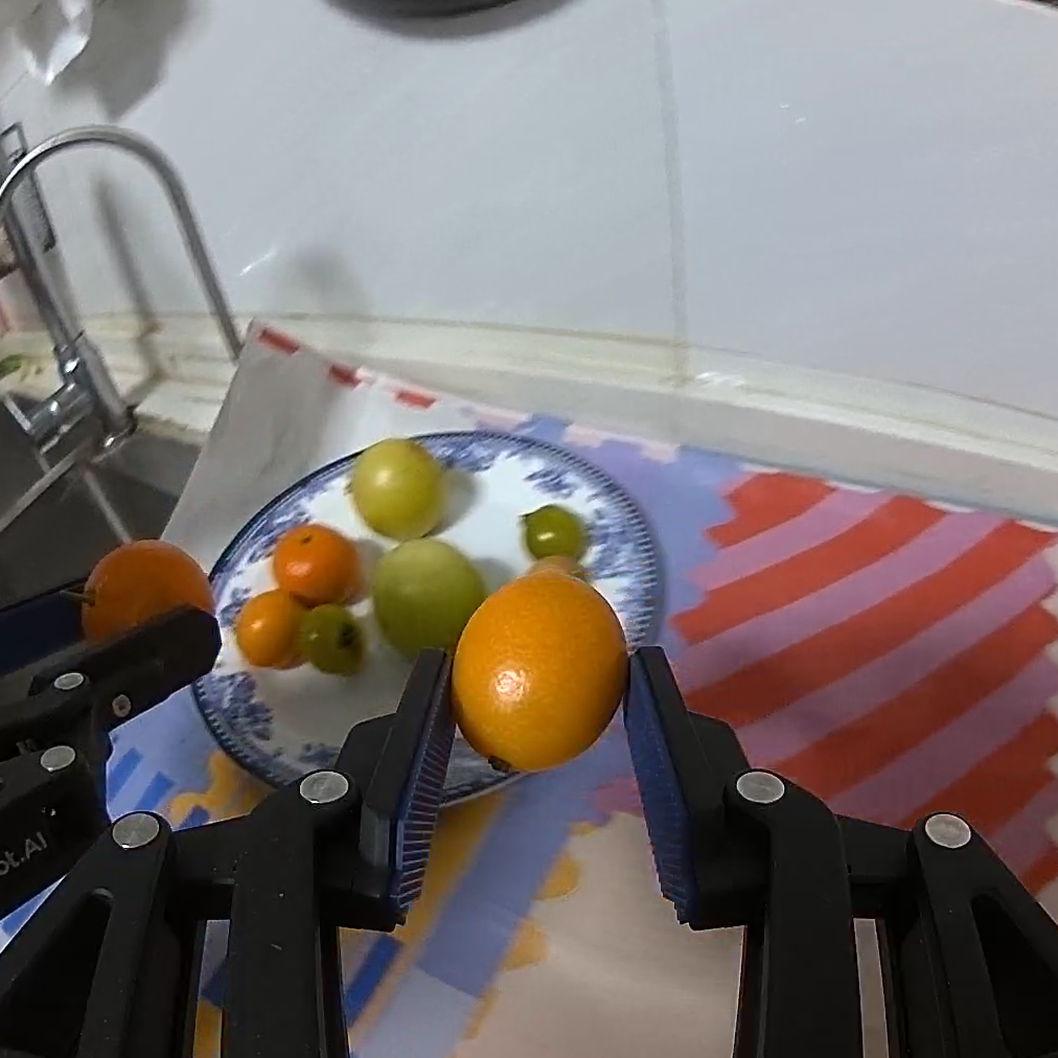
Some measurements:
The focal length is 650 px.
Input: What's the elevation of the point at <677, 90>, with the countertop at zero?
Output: 7.4 inches
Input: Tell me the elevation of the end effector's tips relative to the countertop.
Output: 4.3 inches
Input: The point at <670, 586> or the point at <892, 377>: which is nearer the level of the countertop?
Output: the point at <670, 586>
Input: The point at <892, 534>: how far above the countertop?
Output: 0.0 inches
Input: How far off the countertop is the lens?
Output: 8.7 inches
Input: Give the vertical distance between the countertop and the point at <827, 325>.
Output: 3.2 inches
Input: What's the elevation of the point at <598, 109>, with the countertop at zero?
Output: 7.0 inches
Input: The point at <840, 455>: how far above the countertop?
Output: 0.8 inches
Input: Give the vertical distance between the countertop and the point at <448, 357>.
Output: 1.5 inches
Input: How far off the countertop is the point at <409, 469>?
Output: 1.5 inches
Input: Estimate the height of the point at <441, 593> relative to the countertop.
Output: 1.4 inches
